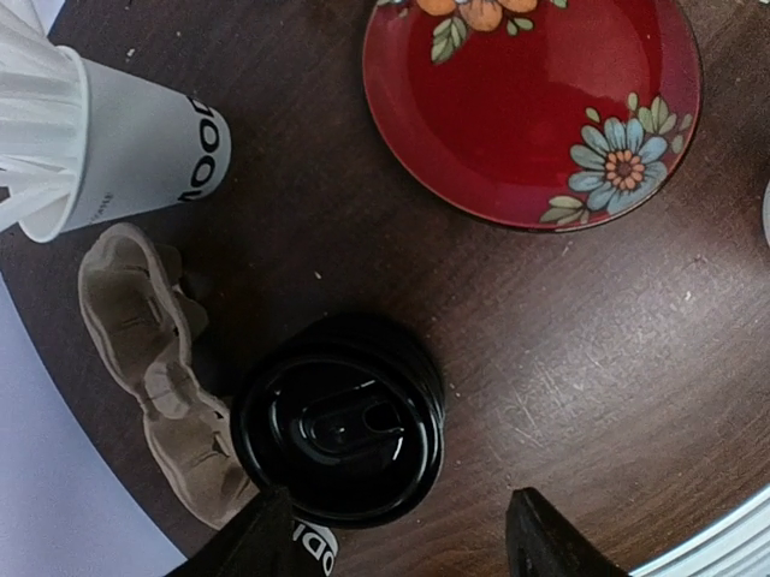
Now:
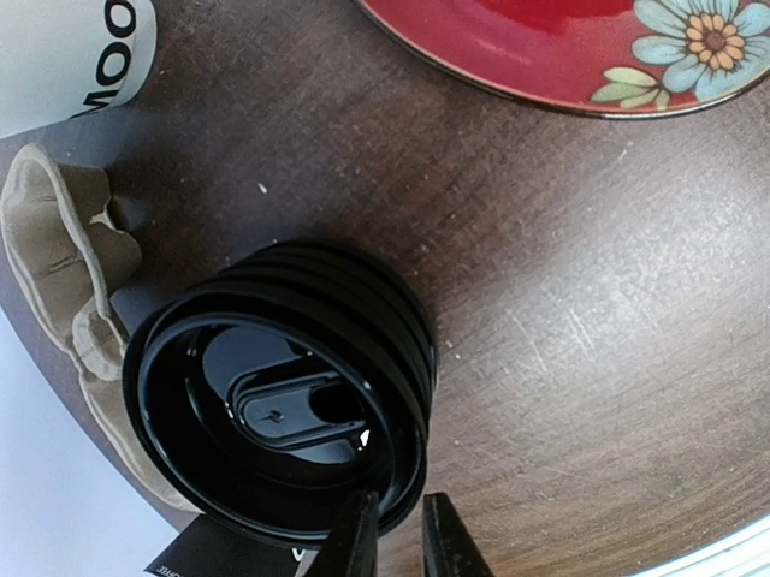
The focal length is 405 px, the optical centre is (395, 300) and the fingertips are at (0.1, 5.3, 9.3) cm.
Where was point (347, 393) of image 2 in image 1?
[389, 411]
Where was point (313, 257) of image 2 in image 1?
[366, 323]
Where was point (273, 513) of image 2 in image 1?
[328, 503]
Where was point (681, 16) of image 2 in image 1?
[602, 154]
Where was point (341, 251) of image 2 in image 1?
[380, 321]
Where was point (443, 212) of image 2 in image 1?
[447, 294]
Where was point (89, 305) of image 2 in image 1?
[165, 356]
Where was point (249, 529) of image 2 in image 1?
[310, 515]
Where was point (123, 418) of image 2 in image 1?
[180, 451]
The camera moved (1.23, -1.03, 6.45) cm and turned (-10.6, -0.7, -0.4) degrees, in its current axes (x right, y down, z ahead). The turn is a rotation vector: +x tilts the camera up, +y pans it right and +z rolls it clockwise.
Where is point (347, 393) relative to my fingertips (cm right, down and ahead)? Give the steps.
Match in image 1: (389, 411)
Lens distortion: small
Corrected for the turn = (389, 411) rotated by (10.6, 0.7, 0.4) degrees = (394, 333)
Disparity in y = 333 - 393 = -60 px
Pixels from centre = 333 - 300 = 33 px
Depth = (focal length * move down - pixels from centre * move ahead) / disparity = (405 * (-1.03) - 33 * 6.45) / (-60) = (-417.15 - 212.85) / (-60) = -630 / (-60) = 10.5 cm
Right of the camera = (x - centre x) * depth / focal length = (347 - 395) * 10.5 / 405 = -1.2 cm
Down from the camera = (y - centre y) * depth / focal length = (393 - 300) * 10.5 / 405 = 2.4 cm
From the fingertips = (right, down, depth) - fingertips = (-1.2, 2.4, 10.5) - (0.1, 5.3, 9.3) = (-1.3, -2.9, 1.2) cm
Between the fingers? no
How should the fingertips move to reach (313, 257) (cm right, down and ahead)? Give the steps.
Match in image 1: (366, 323)
Lens distortion: small
Corrected for the turn = (366, 323) rotated by (10.6, 0.7, 0.4) degrees = (371, 248)
Disparity in x = 371 - 313 = 58 px
Pixels from centre = 371 - 395 = -24 px
Depth = (focal length * move right - pixels from centre * move ahead) / disparity = (405 * 1.23 - (-24) * 6.45) / 58 = (498.15 - (-154.8)) / 58 = 652.95 / 58 = 11.3 cm
Right of the camera = (x - centre x) * depth / focal length = (313 - 395) * 11.3 / 405 = -2.3 cm
Down from the camera = (y - centre y) * depth / focal length = (257 - 300) * 11.3 / 405 = -1.2 cm
From the fingertips = (right, down, depth) - fingertips = (-2.3, -1.2, 11.3) - (0.1, 5.3, 9.3) = (-2.4, -6.5, 2.0) cm
Between the fingers? no
